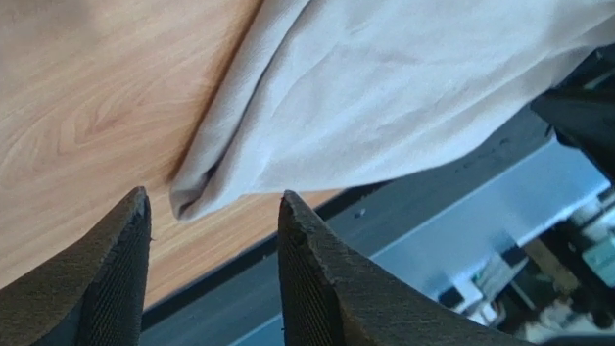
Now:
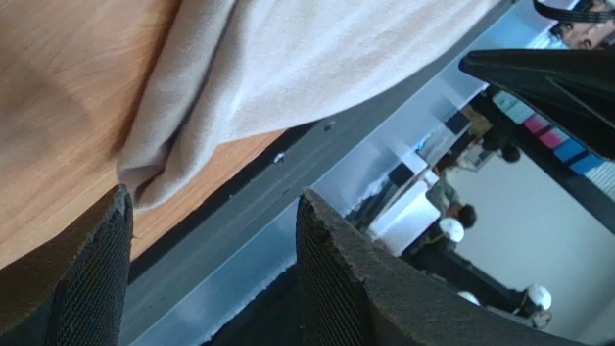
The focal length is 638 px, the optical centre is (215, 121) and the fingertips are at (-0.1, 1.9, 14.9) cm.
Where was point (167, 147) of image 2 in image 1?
[206, 176]
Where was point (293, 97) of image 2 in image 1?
[311, 165]
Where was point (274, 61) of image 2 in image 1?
[293, 129]
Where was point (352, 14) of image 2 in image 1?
[355, 105]
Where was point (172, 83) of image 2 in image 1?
[214, 128]
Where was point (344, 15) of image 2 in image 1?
[348, 105]
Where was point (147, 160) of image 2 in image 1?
[191, 185]
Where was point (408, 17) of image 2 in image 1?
[405, 116]
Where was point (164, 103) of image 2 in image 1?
[207, 142]
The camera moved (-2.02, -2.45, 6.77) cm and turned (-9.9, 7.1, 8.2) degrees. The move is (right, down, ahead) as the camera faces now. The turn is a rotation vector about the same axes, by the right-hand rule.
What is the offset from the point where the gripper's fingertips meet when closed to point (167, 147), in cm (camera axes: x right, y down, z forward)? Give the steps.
In image 1: (206, 176)
Lens distortion: small
With the camera's turn undone = (206, 176) rotated by (9.9, -7.1, -8.2) degrees = (127, 72)
Disparity in y = 72 − 147 = -75 px
Pixels from centre = 72 − 121 = -49 px
Depth = (focal length × move down − pixels from centre × move ahead) / disparity = (638 × (-2.45) − (-49) × 6.77) / (-75) = (-1563.1 − (-331.73)) / (-75) = -1231.37 / (-75) = 16.4 cm
Right of the camera = (x − centre x) × depth / focal length = (167 − 215) × 16.4 / 638 = -1.2 cm
Down from the camera = (y − centre y) × depth / focal length = (147 − 121) × 16.4 / 638 = 0.7 cm
Offset = (right, down, depth) − fingertips = (-1.2, 0.7, 16.4) − (-0.1, 1.9, 14.9) = (-1.1, -1.2, 1.5) cm
Between the fingers? no
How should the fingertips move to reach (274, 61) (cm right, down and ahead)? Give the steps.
In image 1: (293, 129)
Lens distortion: small
With the camera's turn undone = (293, 129) rotated by (9.9, -7.1, -8.2) degrees = (207, 13)
Disparity in x = 207 − 274 = -67 px
Pixels from centre = 207 − 215 = -8 px
Depth = (focal length × move right − pixels from centre × move ahead) / disparity = (638 × (-2.02) − (-8) × 6.77) / (-67) = (-1288.76 − (-54.16)) / (-67) = -1234.6 / (-67) = 18.4 cm
Right of the camera = (x − centre x) × depth / focal length = (274 − 215) × 18.4 / 638 = 1.7 cm
Down from the camera = (y − centre y) × depth / focal length = (61 − 121) × 18.4 / 638 = -1.7 cm
Offset = (right, down, depth) − fingertips = (1.7, -1.7, 18.4) − (-0.1, 1.9, 14.9) = (1.8, -3.6, 3.5) cm
Between the fingers? no
